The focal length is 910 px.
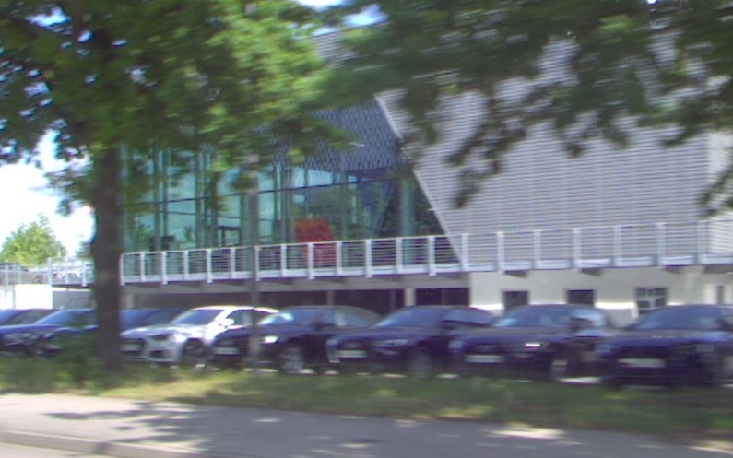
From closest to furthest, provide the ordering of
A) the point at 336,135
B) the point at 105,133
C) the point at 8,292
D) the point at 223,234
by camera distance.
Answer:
1. the point at 105,133
2. the point at 336,135
3. the point at 8,292
4. the point at 223,234

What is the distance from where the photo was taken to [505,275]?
1253 inches

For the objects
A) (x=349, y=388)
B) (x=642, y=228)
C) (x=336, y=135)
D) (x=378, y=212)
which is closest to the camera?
(x=349, y=388)

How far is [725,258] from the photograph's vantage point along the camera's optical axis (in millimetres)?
25476

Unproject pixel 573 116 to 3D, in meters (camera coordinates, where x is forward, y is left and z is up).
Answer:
(7.71, -1.78, 0.92)

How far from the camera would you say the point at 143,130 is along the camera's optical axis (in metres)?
14.5

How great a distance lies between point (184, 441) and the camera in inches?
375

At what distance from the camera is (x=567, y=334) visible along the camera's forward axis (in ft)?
47.4

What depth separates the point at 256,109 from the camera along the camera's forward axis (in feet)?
49.1

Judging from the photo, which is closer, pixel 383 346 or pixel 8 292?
pixel 383 346

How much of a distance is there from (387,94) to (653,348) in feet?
21.6

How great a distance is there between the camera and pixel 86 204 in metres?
15.9

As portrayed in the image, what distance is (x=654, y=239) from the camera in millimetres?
28437

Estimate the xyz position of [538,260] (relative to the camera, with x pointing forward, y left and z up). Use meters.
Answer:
(29.08, -5.65, -0.99)

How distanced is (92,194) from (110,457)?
6.69 meters

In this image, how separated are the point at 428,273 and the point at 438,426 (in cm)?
2219

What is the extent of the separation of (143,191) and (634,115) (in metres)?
10.8

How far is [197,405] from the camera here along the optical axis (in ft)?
39.6

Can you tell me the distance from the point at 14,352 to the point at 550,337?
1136 centimetres

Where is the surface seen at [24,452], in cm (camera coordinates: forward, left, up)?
(994, 364, -232)

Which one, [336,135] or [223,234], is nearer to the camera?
[336,135]

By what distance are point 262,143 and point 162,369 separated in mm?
4643
